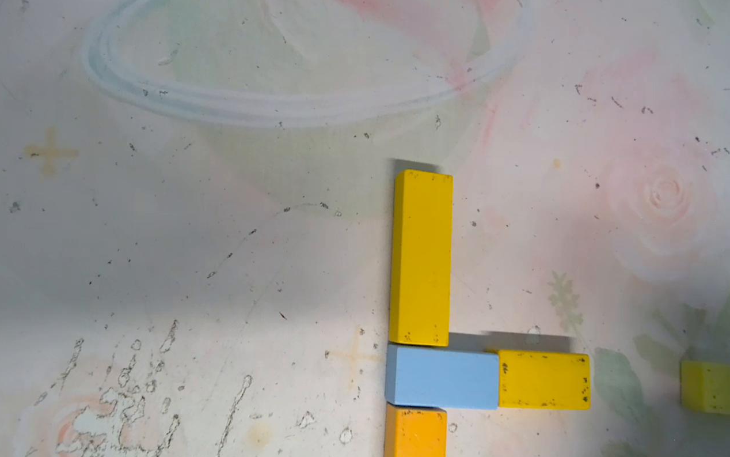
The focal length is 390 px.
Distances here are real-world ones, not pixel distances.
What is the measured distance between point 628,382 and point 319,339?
0.657 feet

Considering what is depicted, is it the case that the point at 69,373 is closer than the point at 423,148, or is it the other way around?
the point at 69,373

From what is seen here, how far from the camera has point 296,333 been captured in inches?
7.94

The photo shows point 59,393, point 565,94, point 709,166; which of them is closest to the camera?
point 59,393

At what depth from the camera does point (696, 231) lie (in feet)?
0.957

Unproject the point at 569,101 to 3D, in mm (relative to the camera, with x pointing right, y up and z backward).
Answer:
(133, 76, -279)

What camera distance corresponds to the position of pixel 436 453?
19.7 centimetres

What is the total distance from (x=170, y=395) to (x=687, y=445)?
1.046ft

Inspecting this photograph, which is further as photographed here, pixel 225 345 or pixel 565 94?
pixel 565 94

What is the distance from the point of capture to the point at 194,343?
186 mm

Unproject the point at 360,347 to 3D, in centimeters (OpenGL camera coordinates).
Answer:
(-0.4, -6.2, -21.0)

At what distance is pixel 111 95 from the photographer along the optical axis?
0.645ft

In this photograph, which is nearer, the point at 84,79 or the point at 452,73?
the point at 84,79

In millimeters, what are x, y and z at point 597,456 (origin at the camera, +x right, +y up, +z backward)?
(140, -130, -240)

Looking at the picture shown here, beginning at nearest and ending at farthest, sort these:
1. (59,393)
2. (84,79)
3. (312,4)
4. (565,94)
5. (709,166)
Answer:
(59,393) < (84,79) < (312,4) < (565,94) < (709,166)

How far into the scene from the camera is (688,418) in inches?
10.38

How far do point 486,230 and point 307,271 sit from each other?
113 millimetres

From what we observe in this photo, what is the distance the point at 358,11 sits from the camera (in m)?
0.246

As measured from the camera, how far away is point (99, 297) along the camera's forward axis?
178mm

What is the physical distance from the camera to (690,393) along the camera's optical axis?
0.259 metres

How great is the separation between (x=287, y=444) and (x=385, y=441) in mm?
52

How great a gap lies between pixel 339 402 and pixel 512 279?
125 millimetres

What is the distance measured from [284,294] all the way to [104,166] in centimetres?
11.1
